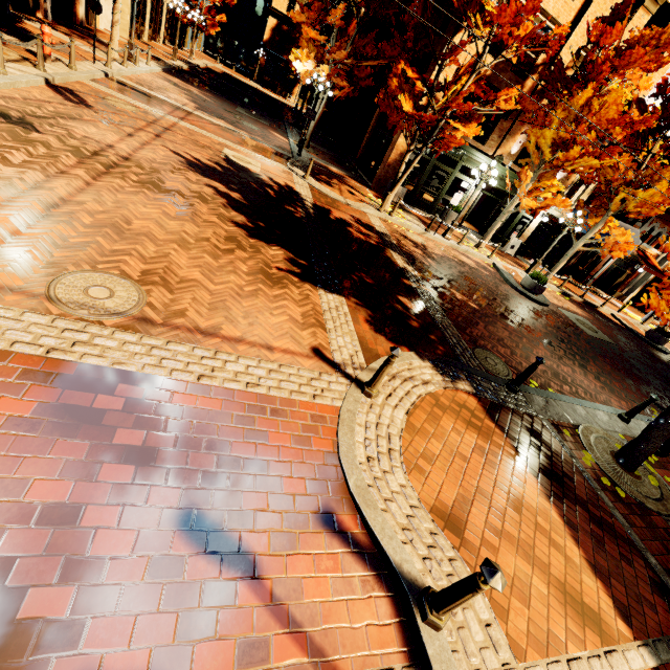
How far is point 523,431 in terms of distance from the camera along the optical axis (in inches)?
226

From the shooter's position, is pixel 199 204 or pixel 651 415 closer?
pixel 199 204

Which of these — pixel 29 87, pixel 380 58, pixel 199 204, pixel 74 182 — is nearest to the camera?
pixel 74 182

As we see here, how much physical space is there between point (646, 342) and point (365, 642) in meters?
22.9

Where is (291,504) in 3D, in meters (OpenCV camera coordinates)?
(-0.42, 1.62, 3.21)

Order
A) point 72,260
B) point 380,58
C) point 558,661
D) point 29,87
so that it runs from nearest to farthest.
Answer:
point 558,661 → point 72,260 → point 29,87 → point 380,58

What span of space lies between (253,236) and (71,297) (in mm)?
4180

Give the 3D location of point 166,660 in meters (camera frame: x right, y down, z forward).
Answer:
(-1.06, 2.05, 2.11)

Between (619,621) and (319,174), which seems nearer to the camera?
(619,621)

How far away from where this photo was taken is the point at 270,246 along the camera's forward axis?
7.49 metres

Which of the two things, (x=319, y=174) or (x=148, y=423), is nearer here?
(x=148, y=423)

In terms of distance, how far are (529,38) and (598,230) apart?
12330 mm

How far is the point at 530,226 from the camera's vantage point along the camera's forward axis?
68.9 ft

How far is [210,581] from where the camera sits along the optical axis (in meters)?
2.50

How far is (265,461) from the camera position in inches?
135

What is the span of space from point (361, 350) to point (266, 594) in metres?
3.78

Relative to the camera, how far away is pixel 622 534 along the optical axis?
477 centimetres

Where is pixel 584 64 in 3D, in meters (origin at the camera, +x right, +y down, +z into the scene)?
(10.95, -11.87, 14.70)

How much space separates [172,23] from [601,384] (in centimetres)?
4677

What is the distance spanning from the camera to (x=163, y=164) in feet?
28.1

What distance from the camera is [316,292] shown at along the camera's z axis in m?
6.73

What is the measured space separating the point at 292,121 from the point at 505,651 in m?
31.8

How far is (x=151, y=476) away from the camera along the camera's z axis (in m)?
2.88
